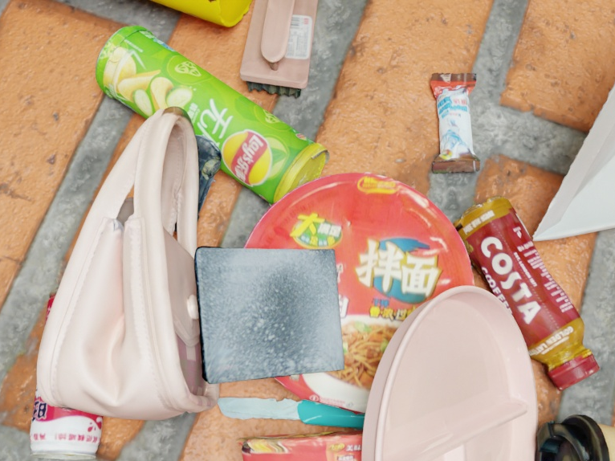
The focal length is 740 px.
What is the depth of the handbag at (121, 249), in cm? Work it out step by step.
Edge pixels: (150, 117), (174, 417)
True size across the line of sight ≈ 22.5 cm
Apparent size = √((174 − 150)² + (417 − 117)²) = 301 px
Distance from the camera = focal length × true size / apparent size = 740 × 22.5 / 301 = 55.3 cm
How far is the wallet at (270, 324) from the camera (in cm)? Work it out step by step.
Edge pixels: (198, 315), (340, 315)
True size across the line of sight ≈ 10.5 cm
Apparent size = 340 − 198 = 142 px
Distance from the camera = focal length × true size / apparent size = 740 × 10.5 / 142 = 54.7 cm
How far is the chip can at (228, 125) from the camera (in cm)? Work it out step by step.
Edge pixels: (103, 45), (309, 181)
True size across the line of sight ≈ 22.4 cm
Apparent size = √((309 − 103)² + (181 − 45)²) = 247 px
Distance from the camera = focal length × true size / apparent size = 740 × 22.4 / 247 = 67.1 cm
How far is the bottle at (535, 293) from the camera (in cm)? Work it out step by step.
Edge pixels: (475, 204), (584, 378)
True size across the line of sight ≈ 18.1 cm
Apparent size = √((584 − 475)² + (378 − 204)²) = 205 px
Distance from the camera = focal length × true size / apparent size = 740 × 18.1 / 205 = 65.3 cm
